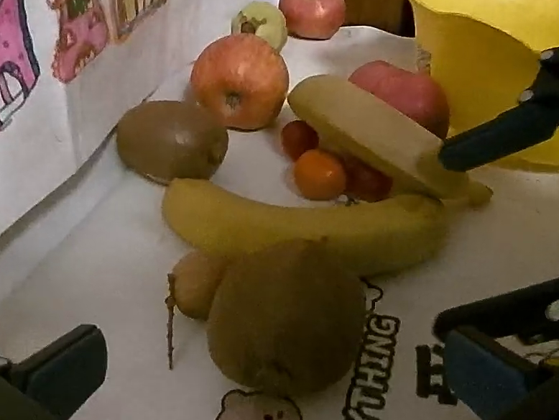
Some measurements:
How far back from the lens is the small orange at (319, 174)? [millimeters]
294 mm.

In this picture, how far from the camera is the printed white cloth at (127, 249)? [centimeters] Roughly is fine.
26 cm.

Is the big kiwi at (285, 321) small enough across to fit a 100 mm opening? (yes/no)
Yes.

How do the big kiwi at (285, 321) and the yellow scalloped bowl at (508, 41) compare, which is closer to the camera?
The big kiwi.

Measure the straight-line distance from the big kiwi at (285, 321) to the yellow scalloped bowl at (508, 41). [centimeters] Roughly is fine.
20 cm.

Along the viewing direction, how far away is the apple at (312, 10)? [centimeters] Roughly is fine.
51 cm.

